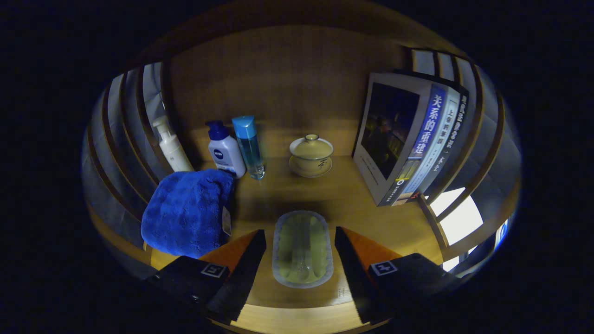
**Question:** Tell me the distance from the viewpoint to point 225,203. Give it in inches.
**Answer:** The depth is 8.1 inches.

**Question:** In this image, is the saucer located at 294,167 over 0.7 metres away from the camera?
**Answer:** no

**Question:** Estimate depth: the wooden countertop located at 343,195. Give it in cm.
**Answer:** It's 26.9 centimetres away.

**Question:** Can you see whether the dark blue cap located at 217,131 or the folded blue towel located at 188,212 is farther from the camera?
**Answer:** My answer is the dark blue cap.

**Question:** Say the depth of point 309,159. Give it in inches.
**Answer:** I'd estimate 10.2 inches.

